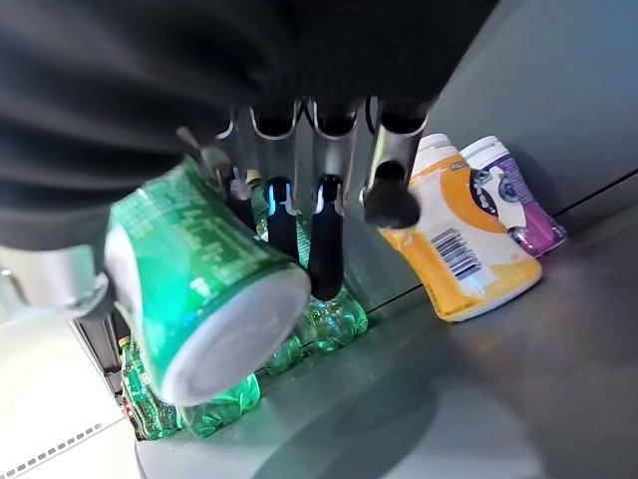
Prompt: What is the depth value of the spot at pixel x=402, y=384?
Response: The camera is 12.0 cm from the spot at pixel x=402, y=384.

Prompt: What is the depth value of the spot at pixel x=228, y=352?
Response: The camera is 8.1 cm from the spot at pixel x=228, y=352.

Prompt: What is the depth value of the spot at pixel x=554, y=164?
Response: The camera is 18.8 cm from the spot at pixel x=554, y=164.

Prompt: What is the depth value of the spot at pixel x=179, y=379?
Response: The camera is 7.5 cm from the spot at pixel x=179, y=379.

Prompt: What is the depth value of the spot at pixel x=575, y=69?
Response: The camera is 16.6 cm from the spot at pixel x=575, y=69.

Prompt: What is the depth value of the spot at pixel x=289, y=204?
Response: The camera is 11.7 cm from the spot at pixel x=289, y=204.

